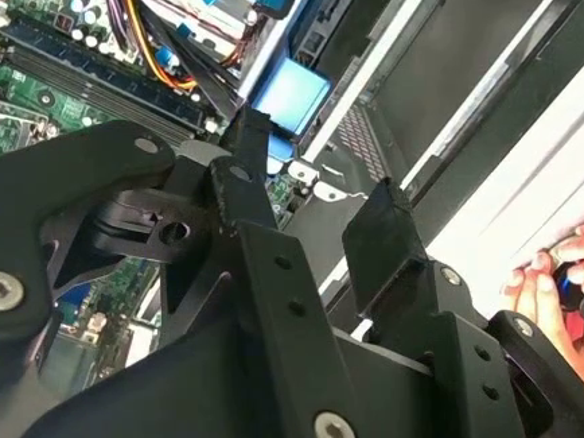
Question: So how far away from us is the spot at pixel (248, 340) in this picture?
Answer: 3.1 inches

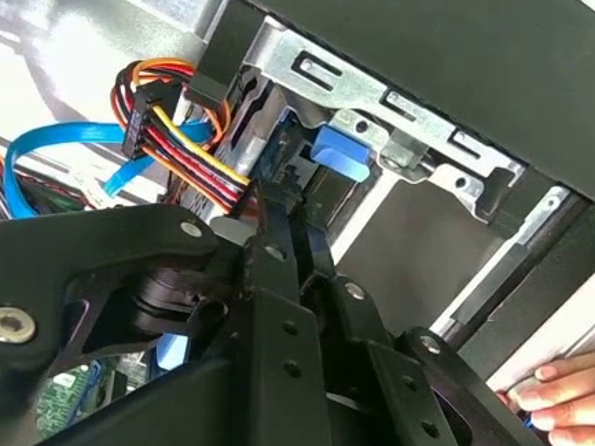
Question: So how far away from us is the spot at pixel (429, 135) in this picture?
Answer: 5.8 inches

